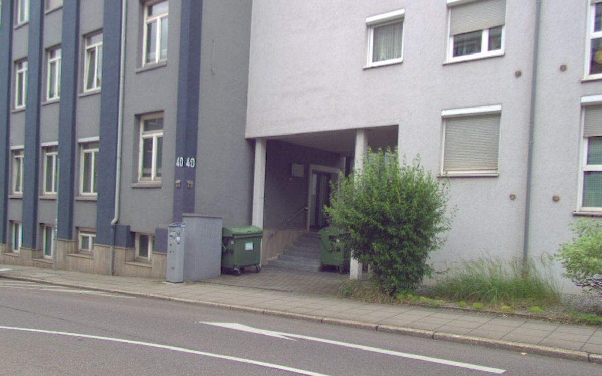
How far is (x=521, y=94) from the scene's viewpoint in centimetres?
1199

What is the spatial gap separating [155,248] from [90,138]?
5646 mm

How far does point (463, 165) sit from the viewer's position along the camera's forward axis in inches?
505

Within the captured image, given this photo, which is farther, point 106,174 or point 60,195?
point 60,195

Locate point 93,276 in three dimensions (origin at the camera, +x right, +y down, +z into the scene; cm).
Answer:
(-723, 300, 1704)

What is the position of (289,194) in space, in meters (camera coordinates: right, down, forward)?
(-0.49, 0.23, 19.00)

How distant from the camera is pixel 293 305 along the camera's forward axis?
1063 cm

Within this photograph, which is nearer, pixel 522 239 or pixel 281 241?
pixel 522 239

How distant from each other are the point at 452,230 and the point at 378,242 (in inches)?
110

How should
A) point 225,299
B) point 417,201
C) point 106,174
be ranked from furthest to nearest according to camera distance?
point 106,174 > point 225,299 > point 417,201

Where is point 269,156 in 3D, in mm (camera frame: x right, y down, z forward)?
(-1161, -1084, 18105)

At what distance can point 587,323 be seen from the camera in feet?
28.1

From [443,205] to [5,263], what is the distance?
19.7 meters

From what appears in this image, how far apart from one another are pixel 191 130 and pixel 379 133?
19.0ft

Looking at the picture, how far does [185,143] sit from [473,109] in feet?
25.8

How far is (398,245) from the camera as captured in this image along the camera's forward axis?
10648 mm

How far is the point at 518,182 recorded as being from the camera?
39.1ft

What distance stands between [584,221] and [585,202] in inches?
18.1

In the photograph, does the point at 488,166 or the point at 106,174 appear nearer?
the point at 488,166

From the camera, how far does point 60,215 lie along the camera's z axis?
1897 centimetres

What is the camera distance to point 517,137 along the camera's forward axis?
11998 mm

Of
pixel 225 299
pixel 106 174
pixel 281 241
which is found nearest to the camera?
pixel 225 299

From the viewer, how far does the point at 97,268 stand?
17207mm
